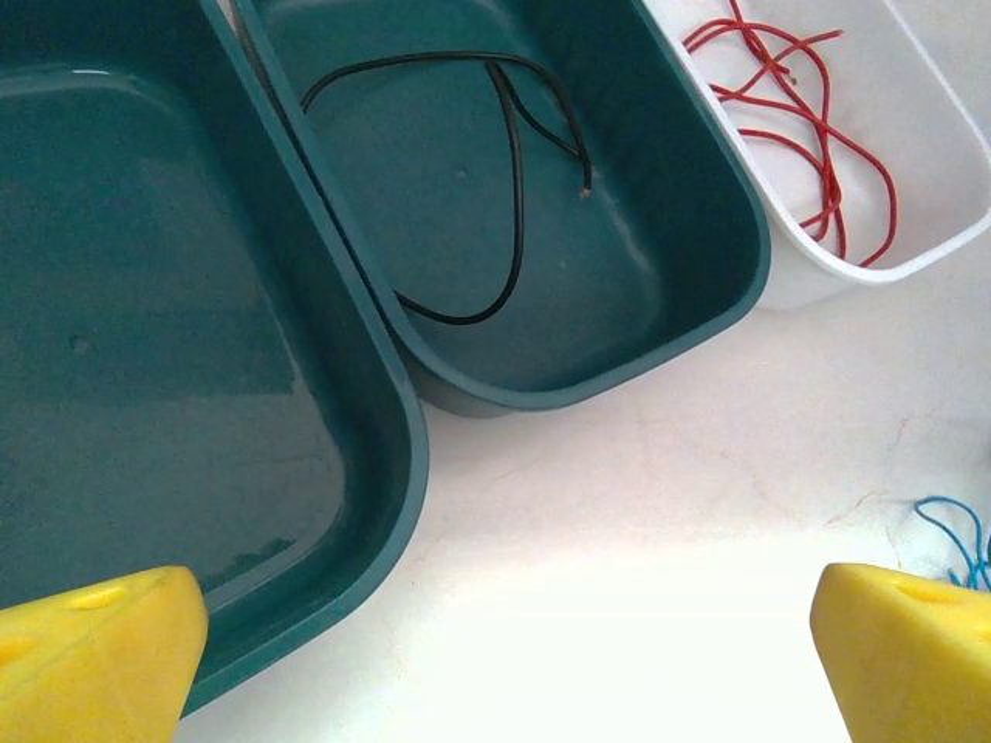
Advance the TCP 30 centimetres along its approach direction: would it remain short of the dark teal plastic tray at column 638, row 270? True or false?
false
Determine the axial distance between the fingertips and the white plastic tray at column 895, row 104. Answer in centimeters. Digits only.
29.9
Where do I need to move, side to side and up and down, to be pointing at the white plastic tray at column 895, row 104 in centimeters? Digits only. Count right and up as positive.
(21.9, 6.0)
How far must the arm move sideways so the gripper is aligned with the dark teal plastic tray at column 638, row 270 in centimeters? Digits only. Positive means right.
6.5
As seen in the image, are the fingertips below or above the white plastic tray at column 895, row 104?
below
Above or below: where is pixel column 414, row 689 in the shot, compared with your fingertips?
below
